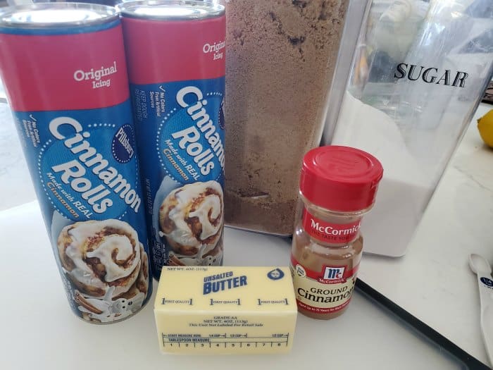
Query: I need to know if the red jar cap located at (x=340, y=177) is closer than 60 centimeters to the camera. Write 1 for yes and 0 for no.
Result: 1
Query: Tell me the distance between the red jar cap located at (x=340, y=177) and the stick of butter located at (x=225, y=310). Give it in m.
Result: 0.105 meters
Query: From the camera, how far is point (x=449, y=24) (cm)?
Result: 36.7 centimeters
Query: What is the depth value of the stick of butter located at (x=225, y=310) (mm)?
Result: 347 millimeters
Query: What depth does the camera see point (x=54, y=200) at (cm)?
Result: 32.8 centimeters
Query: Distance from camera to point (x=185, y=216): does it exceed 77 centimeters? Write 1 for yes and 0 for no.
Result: 0
